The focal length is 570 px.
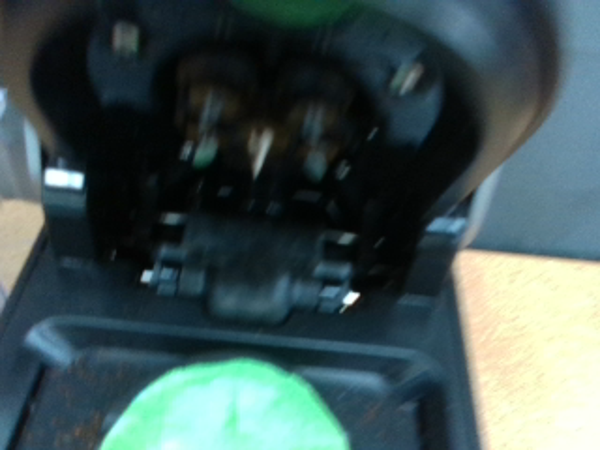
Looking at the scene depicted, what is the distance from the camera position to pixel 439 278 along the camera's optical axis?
0.15m

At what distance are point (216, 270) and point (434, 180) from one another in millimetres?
58

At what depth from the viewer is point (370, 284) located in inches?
6.36

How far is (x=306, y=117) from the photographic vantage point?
0.10 metres

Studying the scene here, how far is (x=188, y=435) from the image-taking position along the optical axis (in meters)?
0.12

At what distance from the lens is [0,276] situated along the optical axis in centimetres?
47.3

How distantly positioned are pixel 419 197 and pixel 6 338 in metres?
0.10

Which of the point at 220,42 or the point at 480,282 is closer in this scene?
the point at 220,42

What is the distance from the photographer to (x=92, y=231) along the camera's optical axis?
5.70 inches

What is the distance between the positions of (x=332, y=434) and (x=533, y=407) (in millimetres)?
380

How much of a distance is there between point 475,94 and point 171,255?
0.291 feet

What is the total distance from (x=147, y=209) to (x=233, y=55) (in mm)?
75

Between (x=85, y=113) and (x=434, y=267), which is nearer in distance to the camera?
(x=85, y=113)

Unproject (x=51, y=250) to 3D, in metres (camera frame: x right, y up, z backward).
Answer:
(-0.068, -0.007, -0.153)

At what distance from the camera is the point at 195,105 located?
10.1 cm

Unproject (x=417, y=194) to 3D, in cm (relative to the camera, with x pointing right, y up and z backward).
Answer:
(2.6, 0.7, -13.9)

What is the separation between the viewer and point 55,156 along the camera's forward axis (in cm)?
13.6

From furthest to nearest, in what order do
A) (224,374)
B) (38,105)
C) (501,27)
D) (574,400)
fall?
(574,400)
(224,374)
(38,105)
(501,27)

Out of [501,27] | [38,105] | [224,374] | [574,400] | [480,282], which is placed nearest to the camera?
[501,27]

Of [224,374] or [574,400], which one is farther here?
[574,400]

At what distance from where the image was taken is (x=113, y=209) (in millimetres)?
153

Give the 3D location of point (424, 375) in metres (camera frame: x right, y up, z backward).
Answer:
(0.029, -0.038, -0.146)

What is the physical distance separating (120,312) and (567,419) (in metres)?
0.42
